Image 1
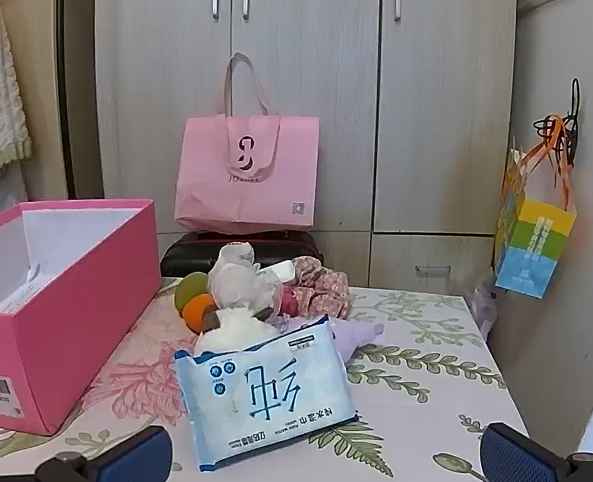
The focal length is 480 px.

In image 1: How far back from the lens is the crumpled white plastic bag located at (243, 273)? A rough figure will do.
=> roughly 419 mm
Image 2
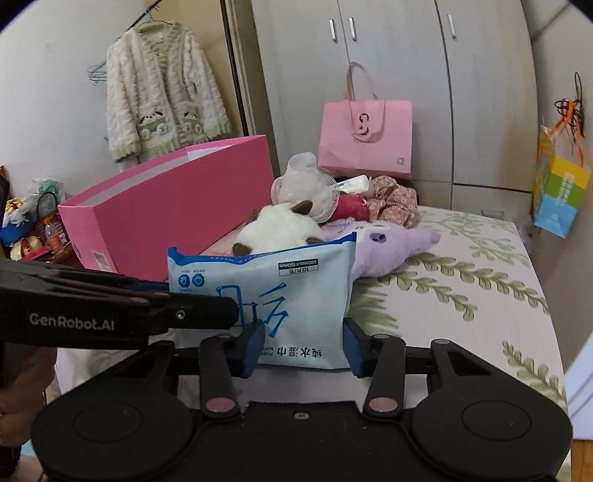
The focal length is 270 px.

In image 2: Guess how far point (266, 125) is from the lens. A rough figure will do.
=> roughly 1243 mm
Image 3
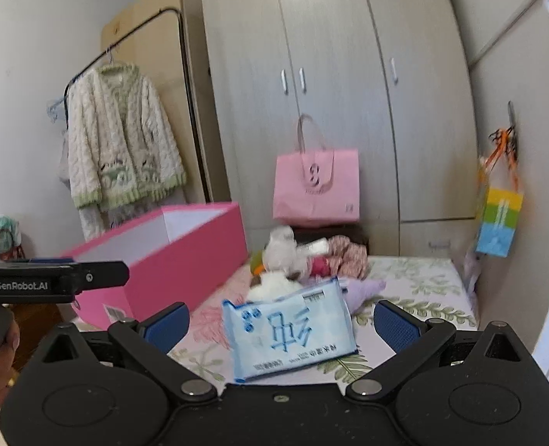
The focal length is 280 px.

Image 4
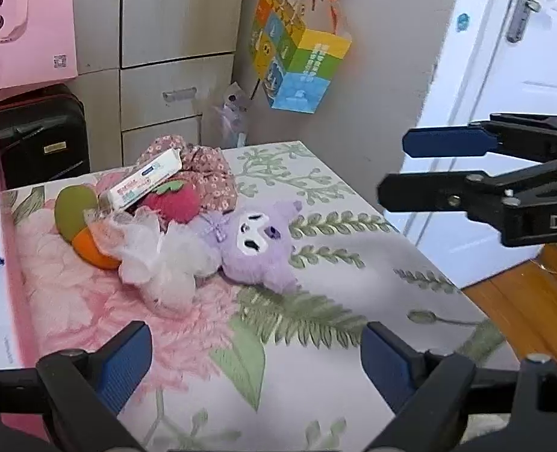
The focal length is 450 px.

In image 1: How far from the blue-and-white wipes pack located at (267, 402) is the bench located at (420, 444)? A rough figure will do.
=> roughly 120 mm
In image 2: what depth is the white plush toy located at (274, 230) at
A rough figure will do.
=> roughly 203 mm
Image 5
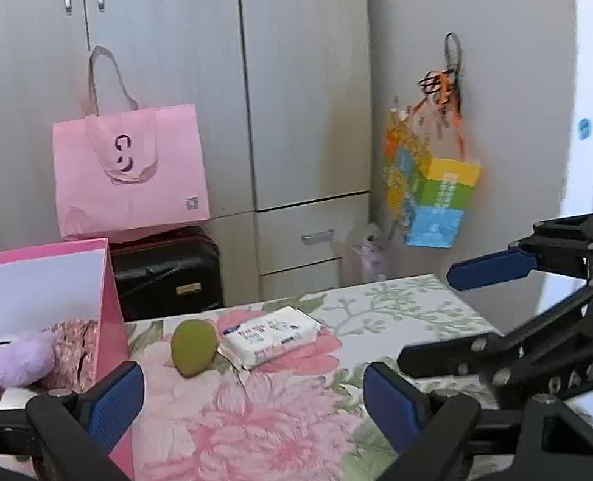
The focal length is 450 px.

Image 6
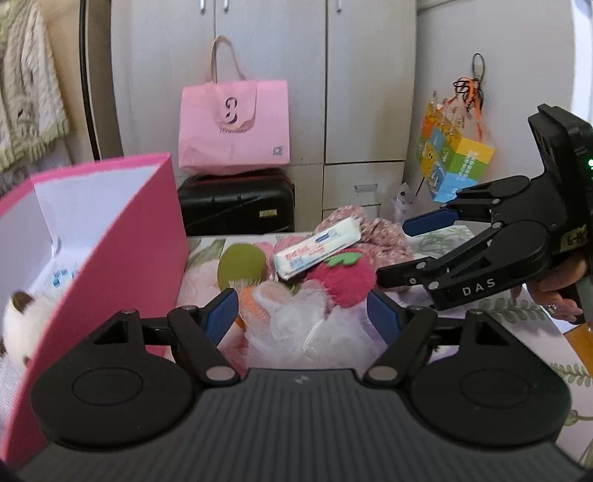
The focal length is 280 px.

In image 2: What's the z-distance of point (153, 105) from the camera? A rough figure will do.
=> roughly 854 mm
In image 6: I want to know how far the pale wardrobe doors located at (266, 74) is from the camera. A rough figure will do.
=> roughly 765 mm
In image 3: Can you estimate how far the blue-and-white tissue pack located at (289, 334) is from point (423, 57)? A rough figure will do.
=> roughly 1101 mm
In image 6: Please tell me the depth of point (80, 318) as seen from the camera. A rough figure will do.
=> roughly 86 mm
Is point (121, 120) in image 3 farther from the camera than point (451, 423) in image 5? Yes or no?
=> yes
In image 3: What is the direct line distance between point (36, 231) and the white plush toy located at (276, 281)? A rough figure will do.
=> roughly 1594 mm
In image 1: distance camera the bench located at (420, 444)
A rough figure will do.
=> roughly 328 mm
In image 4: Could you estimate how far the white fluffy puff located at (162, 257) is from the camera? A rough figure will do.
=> roughly 318 mm
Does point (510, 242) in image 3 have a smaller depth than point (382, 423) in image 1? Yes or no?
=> no
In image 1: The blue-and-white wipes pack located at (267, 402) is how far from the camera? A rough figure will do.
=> roughly 322 mm
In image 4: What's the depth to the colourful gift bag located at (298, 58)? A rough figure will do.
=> roughly 827 mm
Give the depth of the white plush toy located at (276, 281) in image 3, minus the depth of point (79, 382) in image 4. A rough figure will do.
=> 227 mm
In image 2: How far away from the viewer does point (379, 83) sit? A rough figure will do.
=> roughly 795 mm
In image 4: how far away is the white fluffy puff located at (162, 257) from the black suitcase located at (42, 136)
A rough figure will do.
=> roughly 629 mm
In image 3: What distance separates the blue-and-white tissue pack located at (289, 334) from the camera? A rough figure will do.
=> roughly 260 mm
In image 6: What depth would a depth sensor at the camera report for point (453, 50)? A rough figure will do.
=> roughly 635 mm
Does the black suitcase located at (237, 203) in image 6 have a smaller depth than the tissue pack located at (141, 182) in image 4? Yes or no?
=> no
